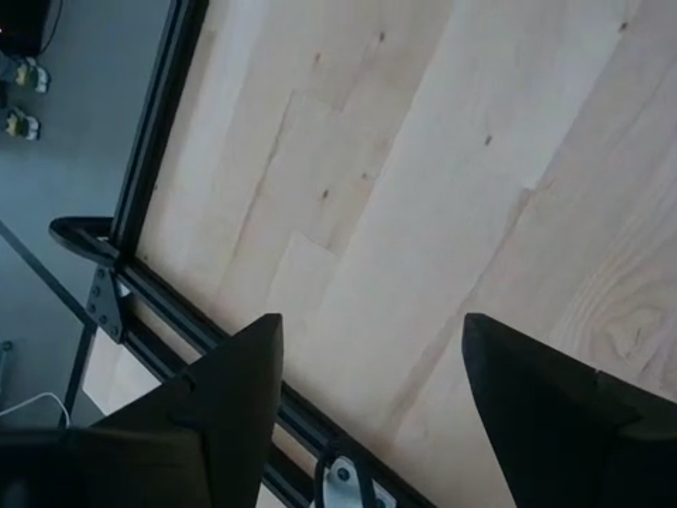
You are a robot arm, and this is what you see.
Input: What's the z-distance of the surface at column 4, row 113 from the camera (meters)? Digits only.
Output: 2.180
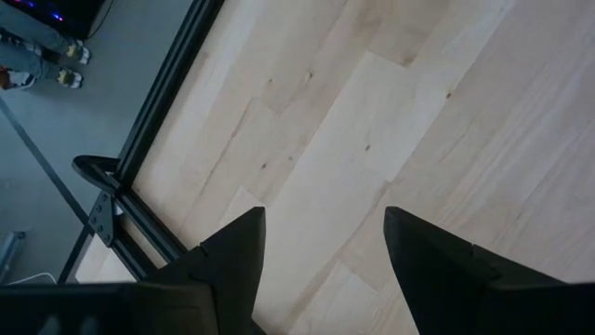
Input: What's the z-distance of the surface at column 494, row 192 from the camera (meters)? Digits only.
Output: 0.246
